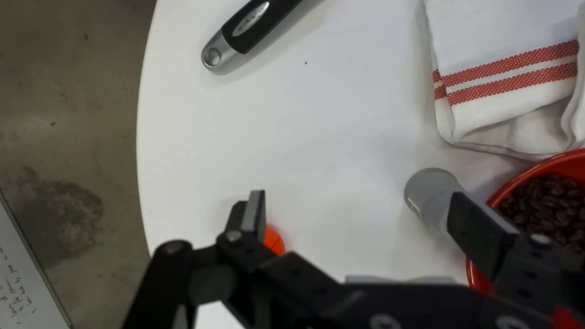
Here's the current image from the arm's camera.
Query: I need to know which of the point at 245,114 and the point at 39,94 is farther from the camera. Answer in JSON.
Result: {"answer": "point at 39,94"}
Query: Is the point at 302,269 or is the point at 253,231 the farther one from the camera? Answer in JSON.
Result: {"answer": "point at 253,231"}
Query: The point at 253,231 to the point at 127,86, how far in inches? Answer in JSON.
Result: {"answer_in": 47.2}
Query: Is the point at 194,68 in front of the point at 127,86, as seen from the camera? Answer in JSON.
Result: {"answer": true}
